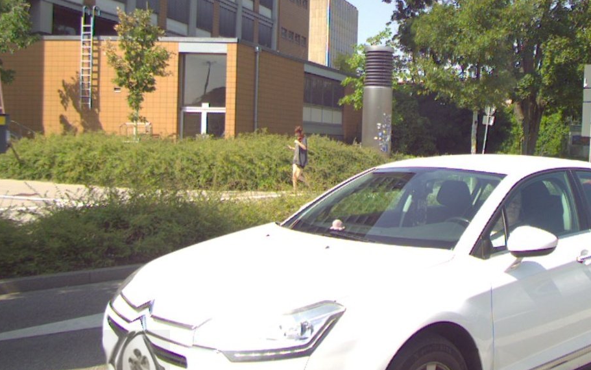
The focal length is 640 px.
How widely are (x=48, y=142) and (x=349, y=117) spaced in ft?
66.7

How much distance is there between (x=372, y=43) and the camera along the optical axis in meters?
24.4

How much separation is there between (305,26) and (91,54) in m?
38.9

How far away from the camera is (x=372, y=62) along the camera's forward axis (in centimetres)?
1994

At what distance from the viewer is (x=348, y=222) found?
154 inches

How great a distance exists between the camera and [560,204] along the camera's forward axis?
413cm

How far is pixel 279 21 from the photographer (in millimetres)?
57119

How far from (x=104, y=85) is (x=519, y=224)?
24.8 metres

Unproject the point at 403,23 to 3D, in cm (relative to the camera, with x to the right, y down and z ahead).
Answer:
(783, -1126, 4600)

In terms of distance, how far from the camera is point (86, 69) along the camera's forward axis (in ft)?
88.2

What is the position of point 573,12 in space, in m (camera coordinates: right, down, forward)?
(13.85, -8.28, 31.26)

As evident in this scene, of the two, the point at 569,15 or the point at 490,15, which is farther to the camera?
the point at 569,15

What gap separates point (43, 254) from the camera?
290 inches

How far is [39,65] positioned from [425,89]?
64.2 ft

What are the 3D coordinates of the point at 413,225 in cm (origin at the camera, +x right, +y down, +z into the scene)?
(95, 31, 515)

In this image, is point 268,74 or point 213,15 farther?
point 213,15

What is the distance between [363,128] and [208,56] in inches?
392

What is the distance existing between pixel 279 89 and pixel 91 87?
7907 millimetres

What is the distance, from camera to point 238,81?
25.2 m

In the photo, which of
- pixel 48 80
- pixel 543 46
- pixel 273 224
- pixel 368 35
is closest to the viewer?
pixel 273 224

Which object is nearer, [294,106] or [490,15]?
[490,15]

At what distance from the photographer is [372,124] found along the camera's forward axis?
20.1 meters

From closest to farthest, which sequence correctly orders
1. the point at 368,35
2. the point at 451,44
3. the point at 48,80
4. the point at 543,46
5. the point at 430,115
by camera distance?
the point at 451,44, the point at 368,35, the point at 48,80, the point at 543,46, the point at 430,115
